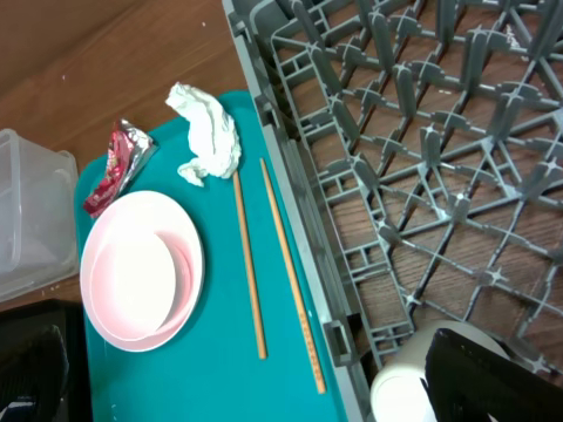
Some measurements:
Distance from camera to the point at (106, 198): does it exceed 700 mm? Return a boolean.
False

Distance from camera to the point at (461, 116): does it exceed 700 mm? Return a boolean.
False

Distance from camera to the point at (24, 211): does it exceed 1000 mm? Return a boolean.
False

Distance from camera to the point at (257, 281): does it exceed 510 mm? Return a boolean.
False

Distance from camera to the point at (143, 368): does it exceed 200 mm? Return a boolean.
True

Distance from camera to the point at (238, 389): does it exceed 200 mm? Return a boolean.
True

